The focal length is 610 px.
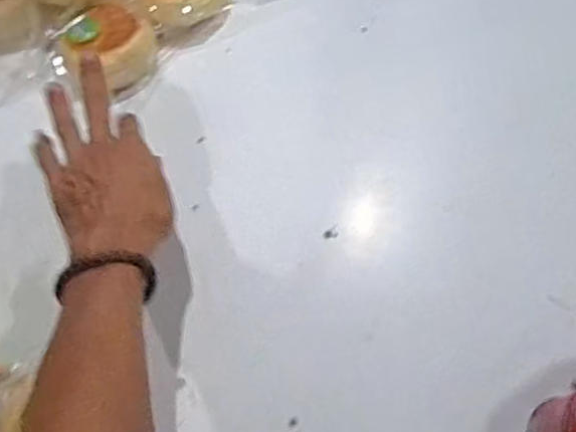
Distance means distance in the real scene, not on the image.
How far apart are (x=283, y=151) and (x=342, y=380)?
226 mm

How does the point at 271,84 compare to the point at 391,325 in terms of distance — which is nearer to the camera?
the point at 391,325

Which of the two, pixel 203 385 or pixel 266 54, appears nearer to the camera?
pixel 203 385

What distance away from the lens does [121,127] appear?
1.701ft

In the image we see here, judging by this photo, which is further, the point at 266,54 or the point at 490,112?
the point at 266,54

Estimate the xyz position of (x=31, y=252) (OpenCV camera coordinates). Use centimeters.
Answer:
(-21.6, 3.6, 55.3)

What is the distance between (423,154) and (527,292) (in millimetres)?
162

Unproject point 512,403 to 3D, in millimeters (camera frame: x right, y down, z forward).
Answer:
(182, 152, 456)

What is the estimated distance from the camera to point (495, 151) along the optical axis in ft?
1.797

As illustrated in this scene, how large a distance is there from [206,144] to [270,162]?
2.45 inches

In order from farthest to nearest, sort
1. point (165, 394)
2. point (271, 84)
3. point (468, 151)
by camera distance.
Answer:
point (271, 84)
point (468, 151)
point (165, 394)

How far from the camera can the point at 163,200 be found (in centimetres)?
49.4

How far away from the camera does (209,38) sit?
2.055 feet

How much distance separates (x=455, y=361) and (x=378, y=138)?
0.229m

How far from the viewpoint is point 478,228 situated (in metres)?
0.517

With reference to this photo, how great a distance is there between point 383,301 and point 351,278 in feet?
0.111

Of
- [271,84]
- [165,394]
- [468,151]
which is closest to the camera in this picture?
[165,394]

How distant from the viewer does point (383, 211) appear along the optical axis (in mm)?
539

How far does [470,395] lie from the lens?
46.0 cm

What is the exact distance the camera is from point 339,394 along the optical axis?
46.6 centimetres

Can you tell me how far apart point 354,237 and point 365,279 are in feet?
0.134

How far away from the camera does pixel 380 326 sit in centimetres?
48.9

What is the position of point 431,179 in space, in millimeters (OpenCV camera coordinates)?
(135, -32, 550)
